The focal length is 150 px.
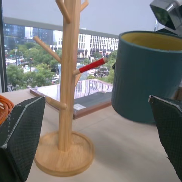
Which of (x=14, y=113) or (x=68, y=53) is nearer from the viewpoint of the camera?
(x=14, y=113)

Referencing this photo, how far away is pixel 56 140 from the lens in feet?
1.019

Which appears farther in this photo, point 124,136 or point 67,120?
point 124,136

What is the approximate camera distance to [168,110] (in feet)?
0.262

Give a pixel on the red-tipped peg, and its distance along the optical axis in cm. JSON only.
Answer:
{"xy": [91, 65], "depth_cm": 23.0}

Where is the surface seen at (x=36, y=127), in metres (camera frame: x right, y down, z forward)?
(-0.030, 0.020, 0.081)

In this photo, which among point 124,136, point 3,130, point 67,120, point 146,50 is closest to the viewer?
point 3,130

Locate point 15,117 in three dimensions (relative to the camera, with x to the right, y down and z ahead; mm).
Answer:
(-33, 12, 65)

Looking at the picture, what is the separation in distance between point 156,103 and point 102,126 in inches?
12.81

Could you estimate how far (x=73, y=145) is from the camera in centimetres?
29.3

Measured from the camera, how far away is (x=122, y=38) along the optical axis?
9.37 inches

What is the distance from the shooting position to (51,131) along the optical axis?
351mm

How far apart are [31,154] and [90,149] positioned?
0.758 feet

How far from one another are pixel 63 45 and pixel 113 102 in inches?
5.16

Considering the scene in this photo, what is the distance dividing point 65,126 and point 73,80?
3.37 inches

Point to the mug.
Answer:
[150,75]

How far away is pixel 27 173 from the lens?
67 mm

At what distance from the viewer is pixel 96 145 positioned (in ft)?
1.055

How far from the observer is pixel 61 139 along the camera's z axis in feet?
0.915
